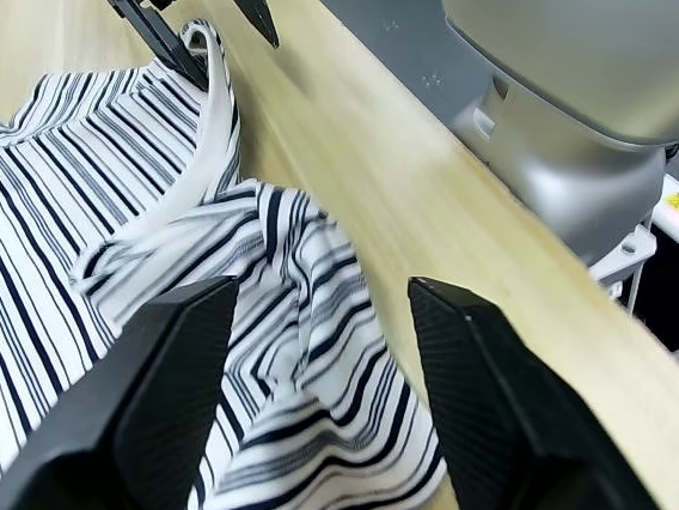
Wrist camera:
Query: Compute the depth difference, the spot at (x=96, y=71) minus the spot at (x=378, y=461). Use m.
Result: 0.19m
Query: Along the viewing direction, how far away is the bunched cloth @ (x=306, y=273) (m)?
Result: 0.16m
Query: What's the camera depth reading for the spot at (x=615, y=5) (m)?
Result: 0.12m
